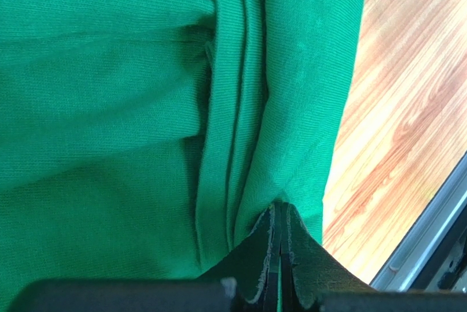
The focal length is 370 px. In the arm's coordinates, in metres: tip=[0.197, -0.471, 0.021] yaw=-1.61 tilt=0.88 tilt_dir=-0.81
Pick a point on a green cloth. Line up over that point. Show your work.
Green cloth: at (65, 86)
Spot straight below the gripper: (266, 207)
Gap right in the picture: about -0.069 m
Gap up in the picture: about 0.052 m
Picture right, in the arm's axes = (cos(yaw), sin(yaw)) = (cos(-1.61), sin(-1.61)) = (-0.039, -0.999)
Picture up, in the arm's axes = (-sin(yaw), cos(yaw)) = (0.999, -0.039)
Move = gap right * picture right + gap up * picture up = -0.069 * (-0.039, -0.999) + 0.052 * (0.999, -0.039) = (0.055, 0.067) m
Target = tip + move = (0.197, -0.471) + (0.055, 0.067) = (0.252, -0.404) m
Length of the move = sqrt(0.055^2 + 0.067^2) = 0.087 m
Lined up before the move (within 0.02 m)? 0.087 >= 0.02, so no
